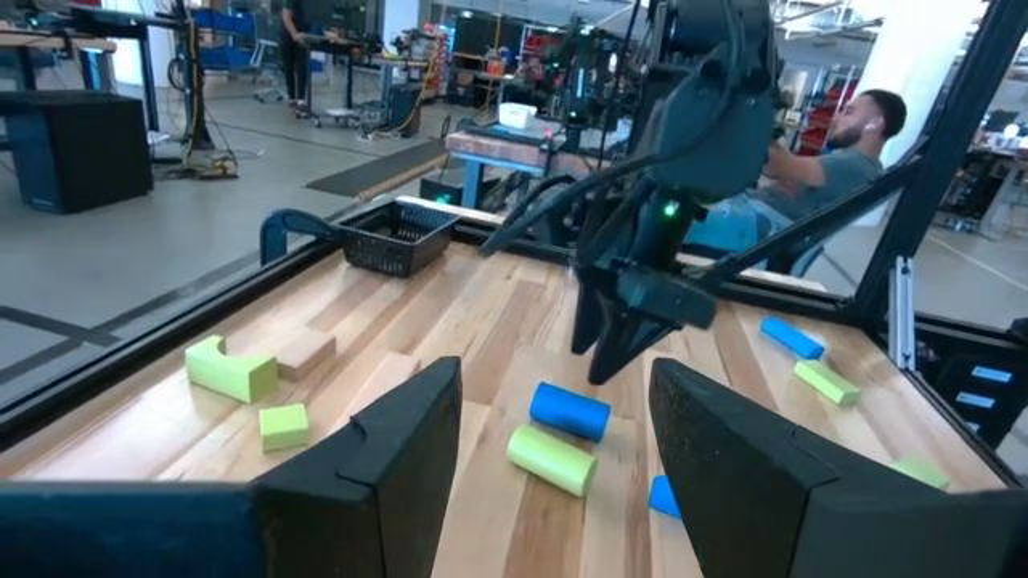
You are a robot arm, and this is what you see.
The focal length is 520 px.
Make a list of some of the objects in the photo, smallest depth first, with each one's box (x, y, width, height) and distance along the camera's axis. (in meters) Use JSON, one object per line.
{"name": "green cube block", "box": [259, 403, 51, 50], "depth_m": 0.362}
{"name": "green cylinder", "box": [508, 425, 88, 73], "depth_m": 0.364}
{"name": "wooden block", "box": [185, 336, 93, 67], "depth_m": 0.392}
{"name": "blue cylinder", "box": [530, 382, 80, 60], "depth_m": 0.414}
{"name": "wooden block", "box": [276, 329, 60, 53], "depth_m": 0.460}
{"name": "wooden block", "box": [329, 352, 92, 80], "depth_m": 0.476}
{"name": "black plastic basket", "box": [341, 202, 118, 76], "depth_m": 0.628}
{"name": "white plastic container", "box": [498, 103, 40, 27], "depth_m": 2.206}
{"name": "black subwoofer box", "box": [0, 90, 153, 124], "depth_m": 2.760}

